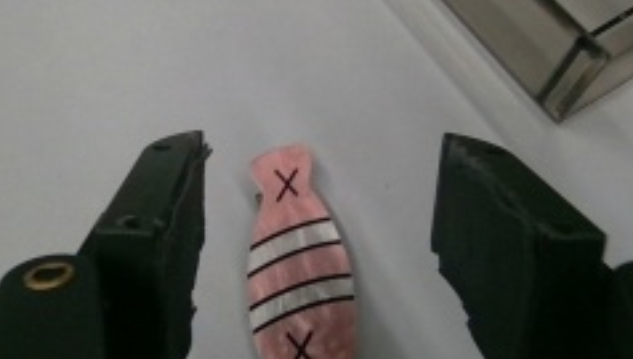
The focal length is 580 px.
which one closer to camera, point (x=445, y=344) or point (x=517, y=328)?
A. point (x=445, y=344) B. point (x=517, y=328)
B
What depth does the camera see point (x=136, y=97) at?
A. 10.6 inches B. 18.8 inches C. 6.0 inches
C
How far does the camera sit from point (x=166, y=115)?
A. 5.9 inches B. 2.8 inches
A
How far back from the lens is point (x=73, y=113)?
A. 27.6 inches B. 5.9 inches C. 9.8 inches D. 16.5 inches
B
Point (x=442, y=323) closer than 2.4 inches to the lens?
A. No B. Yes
A
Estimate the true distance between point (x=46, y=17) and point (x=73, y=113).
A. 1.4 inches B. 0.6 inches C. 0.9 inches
A
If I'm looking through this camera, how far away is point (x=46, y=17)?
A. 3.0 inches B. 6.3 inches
B
